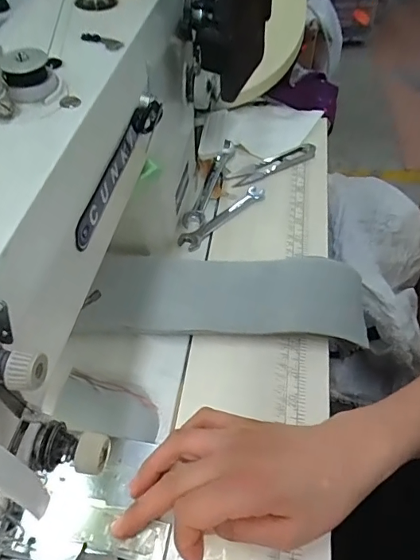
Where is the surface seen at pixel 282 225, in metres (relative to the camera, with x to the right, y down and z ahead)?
(0.078, -0.058, 0.478)

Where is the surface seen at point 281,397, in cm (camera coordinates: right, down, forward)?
(5.8, 9.6, 36.9)

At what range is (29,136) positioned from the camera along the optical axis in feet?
0.751

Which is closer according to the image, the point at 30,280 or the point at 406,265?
the point at 30,280

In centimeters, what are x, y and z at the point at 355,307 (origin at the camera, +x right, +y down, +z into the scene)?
(13.1, 2.5, 40.2)

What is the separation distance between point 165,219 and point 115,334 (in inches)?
5.06

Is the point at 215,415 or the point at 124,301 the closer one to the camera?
the point at 215,415

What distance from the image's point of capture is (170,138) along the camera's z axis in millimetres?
438

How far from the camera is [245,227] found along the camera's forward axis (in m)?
0.486

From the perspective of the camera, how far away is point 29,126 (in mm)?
233

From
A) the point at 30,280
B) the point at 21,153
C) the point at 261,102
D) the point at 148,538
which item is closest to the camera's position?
the point at 21,153

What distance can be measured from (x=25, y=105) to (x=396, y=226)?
3.254 feet

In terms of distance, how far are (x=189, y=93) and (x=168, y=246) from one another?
0.148m

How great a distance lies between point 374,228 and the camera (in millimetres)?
1068

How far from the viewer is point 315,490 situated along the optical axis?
0.918 ft

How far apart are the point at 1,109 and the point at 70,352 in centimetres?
21.4

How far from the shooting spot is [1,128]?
23.1 centimetres

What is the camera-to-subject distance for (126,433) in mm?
347

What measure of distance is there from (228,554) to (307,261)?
244 mm

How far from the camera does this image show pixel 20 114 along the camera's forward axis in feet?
0.774

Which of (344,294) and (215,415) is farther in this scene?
(344,294)

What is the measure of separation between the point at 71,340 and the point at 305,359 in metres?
0.204

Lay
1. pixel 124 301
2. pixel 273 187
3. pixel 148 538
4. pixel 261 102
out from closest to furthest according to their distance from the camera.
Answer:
1. pixel 148 538
2. pixel 124 301
3. pixel 273 187
4. pixel 261 102
